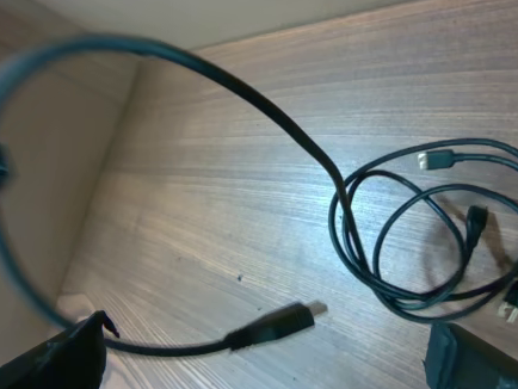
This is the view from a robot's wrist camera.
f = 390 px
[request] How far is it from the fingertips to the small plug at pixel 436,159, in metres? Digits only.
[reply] 0.331
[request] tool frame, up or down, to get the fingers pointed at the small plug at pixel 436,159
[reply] down
